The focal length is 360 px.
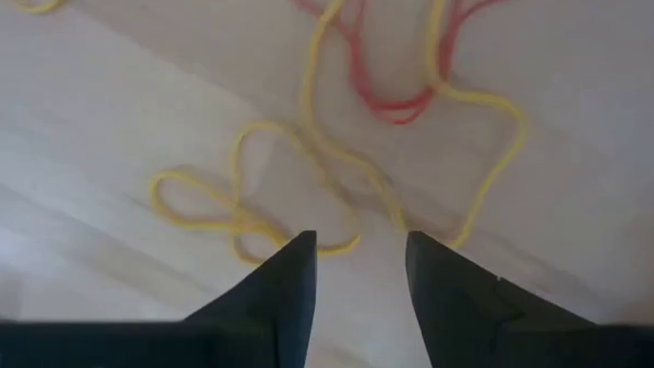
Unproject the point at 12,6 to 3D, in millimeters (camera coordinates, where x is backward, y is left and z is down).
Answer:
(-132, 117, -66)

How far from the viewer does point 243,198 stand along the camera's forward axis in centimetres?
15.3

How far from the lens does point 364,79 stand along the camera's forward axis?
12.7 cm

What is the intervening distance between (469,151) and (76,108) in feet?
0.517

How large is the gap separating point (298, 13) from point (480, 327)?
0.109 meters

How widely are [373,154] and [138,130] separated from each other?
0.096 meters

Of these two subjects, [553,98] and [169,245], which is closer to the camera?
[553,98]

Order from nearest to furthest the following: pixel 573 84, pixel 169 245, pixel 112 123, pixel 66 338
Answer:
1. pixel 66 338
2. pixel 573 84
3. pixel 112 123
4. pixel 169 245

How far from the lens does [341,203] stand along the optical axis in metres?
0.148

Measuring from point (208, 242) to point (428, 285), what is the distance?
4.29 inches

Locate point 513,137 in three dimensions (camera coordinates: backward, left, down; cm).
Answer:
(-12.9, -6.8, -1.7)

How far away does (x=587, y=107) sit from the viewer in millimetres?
121

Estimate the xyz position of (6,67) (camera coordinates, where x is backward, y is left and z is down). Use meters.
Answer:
(-0.142, 0.128, -0.046)

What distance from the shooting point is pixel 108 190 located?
0.159 m

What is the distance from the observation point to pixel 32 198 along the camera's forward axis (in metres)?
0.166

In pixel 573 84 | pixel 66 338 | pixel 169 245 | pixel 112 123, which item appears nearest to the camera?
pixel 66 338

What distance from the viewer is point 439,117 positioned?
0.424 ft

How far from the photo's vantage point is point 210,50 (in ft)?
0.426

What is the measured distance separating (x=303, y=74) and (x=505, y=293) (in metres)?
0.097

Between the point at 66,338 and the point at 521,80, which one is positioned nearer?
the point at 66,338

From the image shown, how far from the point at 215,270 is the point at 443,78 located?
0.427 ft

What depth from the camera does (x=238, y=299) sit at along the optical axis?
0.203ft
